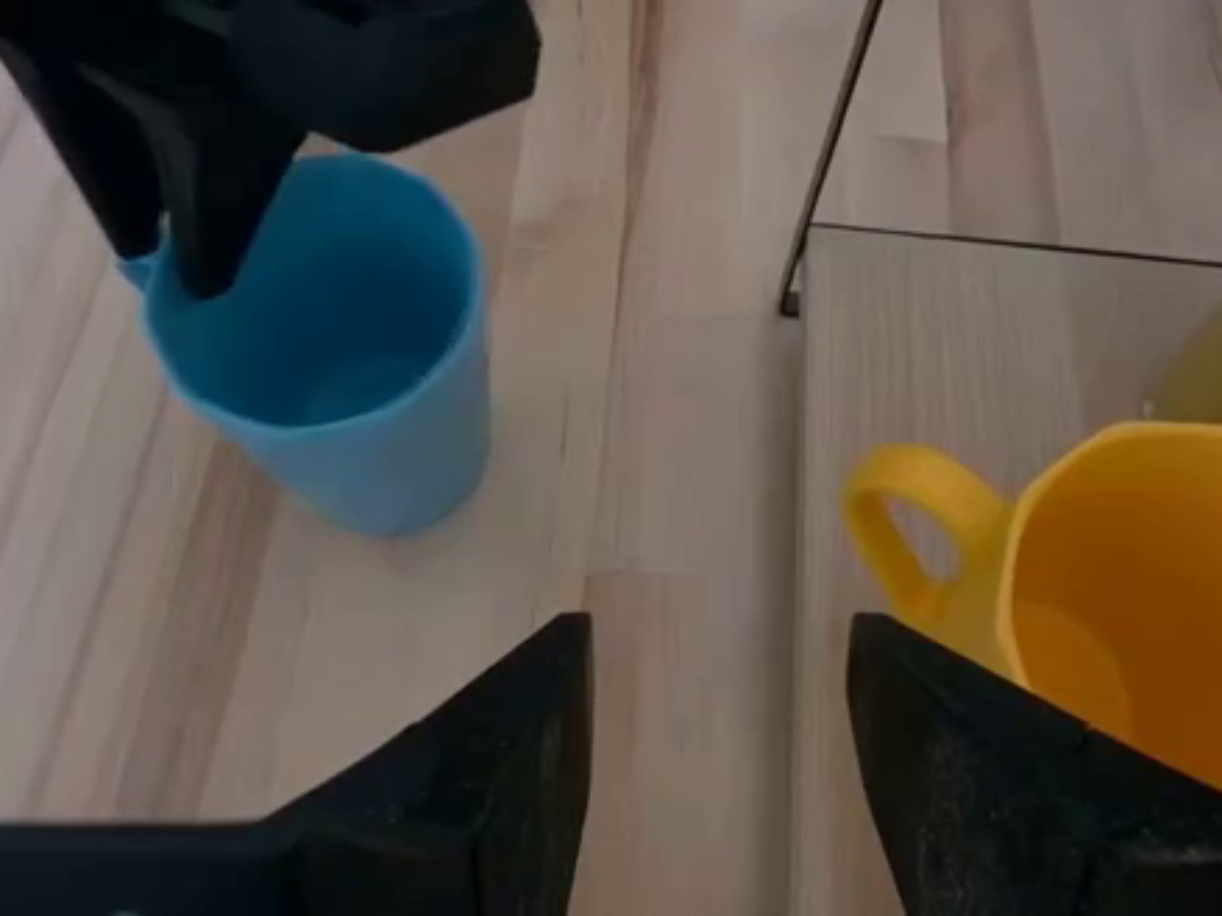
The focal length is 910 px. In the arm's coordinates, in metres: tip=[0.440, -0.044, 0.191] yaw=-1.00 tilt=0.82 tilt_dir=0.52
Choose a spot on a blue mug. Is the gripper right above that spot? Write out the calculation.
Blue mug: pixel (329, 360)
Where the gripper would land: (656, 849)
Error right in the picture ≈ -0.116 m
Error up in the picture ≈ 0.155 m
Picture right, in the arm's axes = (cos(yaw), sin(yaw)) = (cos(-1.00), sin(-1.00)) = (0.540, -0.841)
Picture up, in the arm's axes = (-sin(yaw), cos(yaw)) = (0.841, 0.540)
Move = error right × picture right + error up × picture up = -0.116 × (0.540, -0.841) + 0.155 × (0.841, 0.540) = (0.068, 0.181) m
New position = tip + move = (0.440, -0.044) + (0.068, 0.181) = (0.508, 0.137) m
Distance to move = √(0.068² + 0.181²) = 0.193 m
Lined up (within 0.02 m)? 0.193 ≥ 0.02, so no
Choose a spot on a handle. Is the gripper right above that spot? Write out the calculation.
Handle: pixel (906, 471)
Where the gripper would land: (656, 849)
Error right in the picture ≈ 0.047 m
Error up in the picture ≈ 0.065 m
Picture right, in the arm's axes = (cos(yaw), sin(yaw)) = (cos(-1.00), sin(-1.00)) = (0.540, -0.841)
Picture up, in the arm's axes = (-sin(yaw), cos(yaw)) = (0.841, 0.540)
Move = error right × picture right + error up × picture up = 0.047 × (0.540, -0.841) + 0.065 × (0.841, 0.540) = (0.080, -0.004) m
New position = tip + move = (0.440, -0.044) + (0.080, -0.004) = (0.520, -0.048) m
Distance to move = √(0.080² + (-0.004)²) = 0.080 m
Lined up (within 0.02 m)? 0.080 ≥ 0.02, so no
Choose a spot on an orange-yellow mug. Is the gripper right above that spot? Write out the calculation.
Orange-yellow mug: pixel (1189, 594)
Where the gripper would land: (656, 849)
Error right in the picture ≈ 0.124 m
Error up in the picture ≈ 0.047 m
Picture right, in the arm's axes = (cos(yaw), sin(yaw)) = (cos(-1.00), sin(-1.00)) = (0.540, -0.841)
Picture up, in the arm's axes = (-sin(yaw), cos(yaw)) = (0.841, 0.540)
Move = error right × picture right + error up × picture up = 0.124 × (0.540, -0.841) + 0.047 × (0.841, 0.540) = (0.106, -0.079) m
New position = tip + move = (0.440, -0.044) + (0.106, -0.079) = (0.546, -0.123) m
Distance to move = √(0.106² + (-0.079)²) = 0.132 m
Lined up (within 0.02 m)? 0.132 ≥ 0.02, so no
